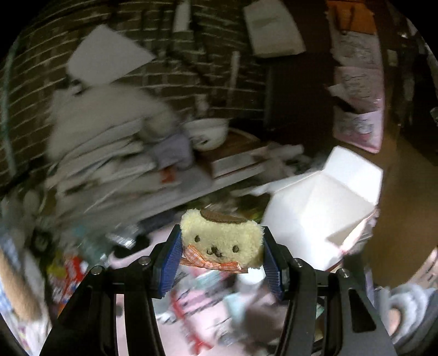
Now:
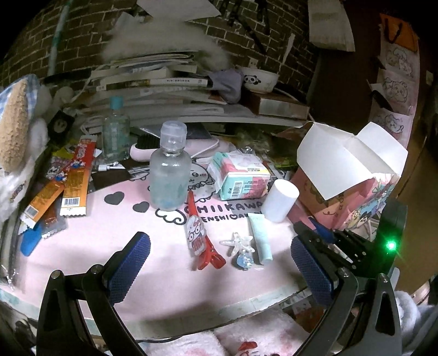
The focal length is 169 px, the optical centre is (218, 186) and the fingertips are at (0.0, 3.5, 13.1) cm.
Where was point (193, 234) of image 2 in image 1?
[184, 332]
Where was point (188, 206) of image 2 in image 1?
[174, 308]
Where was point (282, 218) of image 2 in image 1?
[255, 291]
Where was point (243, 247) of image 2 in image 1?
[224, 330]
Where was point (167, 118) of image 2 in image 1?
[129, 220]
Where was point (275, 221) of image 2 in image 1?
[249, 296]
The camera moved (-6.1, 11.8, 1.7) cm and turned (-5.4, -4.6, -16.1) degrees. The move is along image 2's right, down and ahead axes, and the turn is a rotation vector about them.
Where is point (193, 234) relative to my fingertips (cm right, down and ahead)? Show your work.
In image 1: (184, 332)
Lens distortion: too large to triangulate
Estimated depth: about 17.5 cm
Right of the camera: about -2.7 cm
Down from the camera: about 5.1 cm
From the fingertips = (right, down, depth) - fingertips = (-2.7, 5.1, 17.5) - (0.0, 3.5, 13.1) = (-2.7, 1.6, 4.4) cm
Between the fingers? no
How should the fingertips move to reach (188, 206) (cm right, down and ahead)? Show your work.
In image 1: (174, 308)
Lens distortion: too large to triangulate
Estimated depth: about 21.1 cm
Right of the camera = (x - centre x) * depth / focal length = (188 - 218) * 21.1 / 169 = -3.7 cm
Down from the camera = (y - centre y) * depth / focal length = (206 - 186) * 21.1 / 169 = 2.5 cm
From the fingertips = (right, down, depth) - fingertips = (-3.7, 2.5, 21.1) - (0.0, 3.5, 13.1) = (-3.7, -1.0, 8.0) cm
Between the fingers? no
